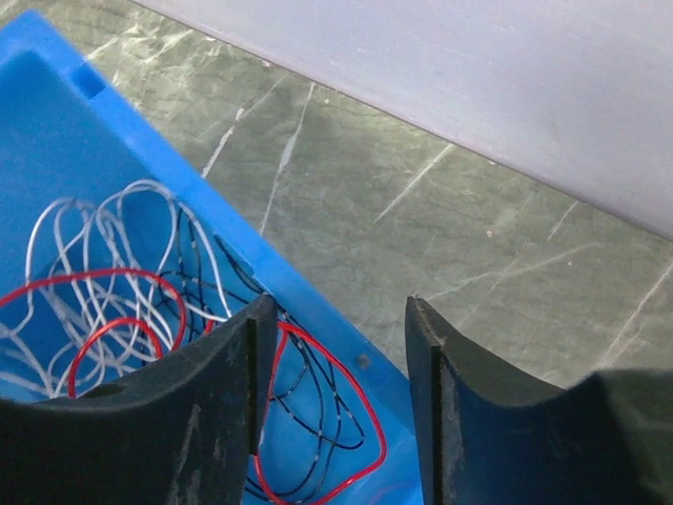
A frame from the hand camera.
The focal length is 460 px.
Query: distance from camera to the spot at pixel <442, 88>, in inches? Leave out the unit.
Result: 9.4
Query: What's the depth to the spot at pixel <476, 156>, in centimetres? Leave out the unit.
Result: 26.9
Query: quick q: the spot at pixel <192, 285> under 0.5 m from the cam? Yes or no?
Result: yes
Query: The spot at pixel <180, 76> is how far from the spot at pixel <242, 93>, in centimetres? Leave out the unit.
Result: 4.0
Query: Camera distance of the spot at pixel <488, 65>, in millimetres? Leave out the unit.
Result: 208
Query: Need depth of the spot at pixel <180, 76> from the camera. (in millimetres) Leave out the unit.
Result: 283
